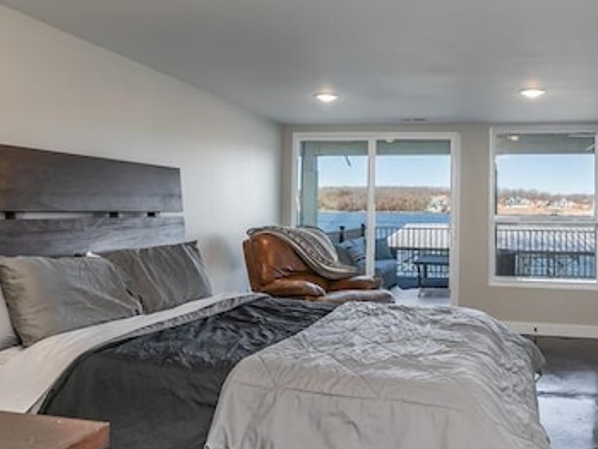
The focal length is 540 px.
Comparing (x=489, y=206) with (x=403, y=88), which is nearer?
(x=403, y=88)

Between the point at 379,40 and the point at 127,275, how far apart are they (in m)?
1.84

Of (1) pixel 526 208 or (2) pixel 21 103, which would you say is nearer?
(2) pixel 21 103

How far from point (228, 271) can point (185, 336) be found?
7.90 feet

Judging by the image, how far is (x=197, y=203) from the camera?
4279 millimetres

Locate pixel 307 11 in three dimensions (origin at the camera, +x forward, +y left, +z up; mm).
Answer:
(2559, -51, 1000)

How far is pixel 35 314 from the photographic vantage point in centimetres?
231

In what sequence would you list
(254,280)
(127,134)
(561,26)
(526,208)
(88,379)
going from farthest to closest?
(526,208) > (254,280) > (127,134) > (561,26) > (88,379)

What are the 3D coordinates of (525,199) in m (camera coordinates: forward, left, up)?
(5.37, -2.37, 0.26)

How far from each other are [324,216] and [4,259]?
3859 mm

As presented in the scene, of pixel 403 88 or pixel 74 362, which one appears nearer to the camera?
pixel 74 362

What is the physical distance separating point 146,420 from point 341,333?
84 centimetres

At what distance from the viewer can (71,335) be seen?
7.54ft

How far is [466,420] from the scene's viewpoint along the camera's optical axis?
1581 mm

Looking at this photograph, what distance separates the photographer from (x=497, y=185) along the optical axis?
5457 mm

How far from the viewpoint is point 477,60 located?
3168 mm

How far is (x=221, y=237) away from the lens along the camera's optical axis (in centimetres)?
468

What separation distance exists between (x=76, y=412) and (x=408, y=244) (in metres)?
4.25

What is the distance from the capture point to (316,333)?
237cm

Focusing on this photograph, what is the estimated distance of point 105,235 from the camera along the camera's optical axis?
3.18 metres

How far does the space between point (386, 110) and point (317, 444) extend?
3672 mm

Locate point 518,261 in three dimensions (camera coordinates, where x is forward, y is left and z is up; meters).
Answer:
(5.42, -2.32, -0.39)

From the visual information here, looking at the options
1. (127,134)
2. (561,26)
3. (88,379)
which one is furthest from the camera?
(127,134)
